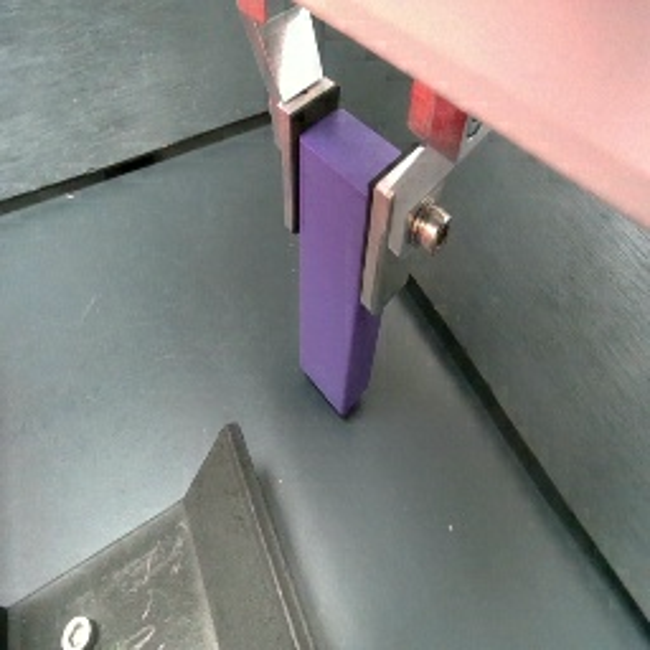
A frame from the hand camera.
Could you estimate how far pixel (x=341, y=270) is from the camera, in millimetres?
148 millimetres.

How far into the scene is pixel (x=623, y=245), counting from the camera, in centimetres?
17.1 centimetres.

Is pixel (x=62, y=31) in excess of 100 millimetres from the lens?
Yes.

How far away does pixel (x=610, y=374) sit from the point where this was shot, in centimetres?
16.8 centimetres.

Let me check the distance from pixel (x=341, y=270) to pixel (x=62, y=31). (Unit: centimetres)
25.7 centimetres.

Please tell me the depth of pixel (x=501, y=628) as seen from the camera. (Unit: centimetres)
15.9 centimetres.

